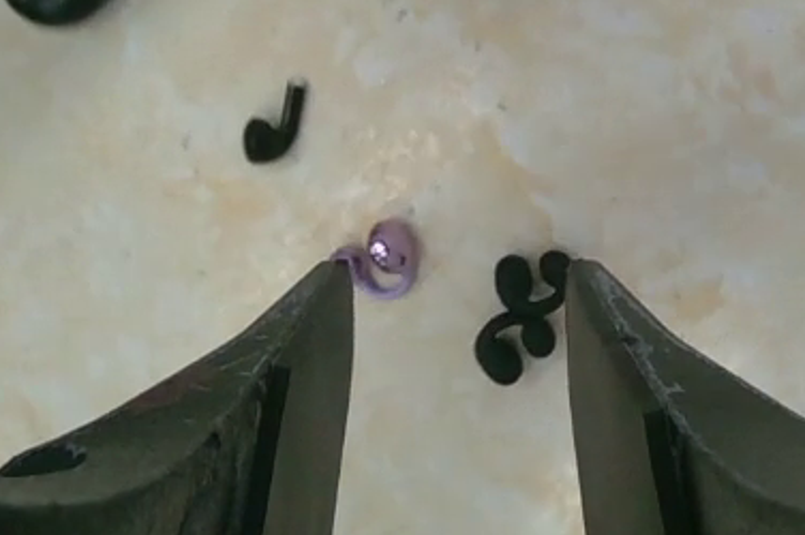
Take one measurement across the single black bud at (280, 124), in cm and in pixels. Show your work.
Actual size: about 2.9 cm
Endpoints: (246, 158), (307, 98)
Size in the image = sqrt((307 - 246)^2 + (158 - 98)^2) = 86 px
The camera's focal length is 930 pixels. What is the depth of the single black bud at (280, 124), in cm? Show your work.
Distance from the camera = focal length * actual size / size in the image = 930 * 2.9 / 86 = 31.4 cm
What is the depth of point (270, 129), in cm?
31.6
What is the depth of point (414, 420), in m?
0.320
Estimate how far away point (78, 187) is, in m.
0.331
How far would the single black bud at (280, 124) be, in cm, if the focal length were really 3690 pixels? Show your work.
Distance from the camera = focal length * actual size / size in the image = 3690 * 2.9 / 86 = 124.4 cm
